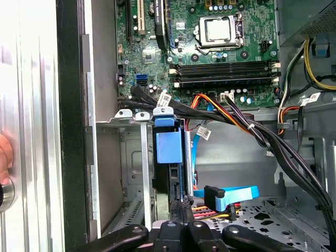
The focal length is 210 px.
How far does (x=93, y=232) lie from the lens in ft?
0.550

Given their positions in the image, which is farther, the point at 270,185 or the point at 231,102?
the point at 270,185

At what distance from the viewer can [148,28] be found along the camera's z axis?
0.320 meters

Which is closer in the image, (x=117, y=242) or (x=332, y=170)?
(x=117, y=242)

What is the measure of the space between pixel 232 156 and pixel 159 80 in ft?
0.543

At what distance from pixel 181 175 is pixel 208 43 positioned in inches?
8.61

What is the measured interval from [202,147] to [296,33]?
0.206 m

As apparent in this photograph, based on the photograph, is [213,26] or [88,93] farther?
[213,26]

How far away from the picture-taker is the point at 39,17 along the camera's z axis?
1.147 ft

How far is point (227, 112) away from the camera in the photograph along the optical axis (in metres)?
0.260

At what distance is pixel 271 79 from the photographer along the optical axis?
0.290 m

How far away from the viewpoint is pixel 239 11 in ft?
1.034

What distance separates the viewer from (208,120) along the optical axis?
0.276 metres

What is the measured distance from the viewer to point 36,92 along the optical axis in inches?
13.65

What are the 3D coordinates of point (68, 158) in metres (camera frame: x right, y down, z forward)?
(-0.078, 0.024, 0.163)

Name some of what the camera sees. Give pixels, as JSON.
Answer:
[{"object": "blue data cable", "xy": [225, 194]}]

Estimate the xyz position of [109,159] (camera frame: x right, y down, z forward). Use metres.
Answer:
(-0.077, 0.041, 0.274)

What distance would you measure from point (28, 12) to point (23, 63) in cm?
8.8
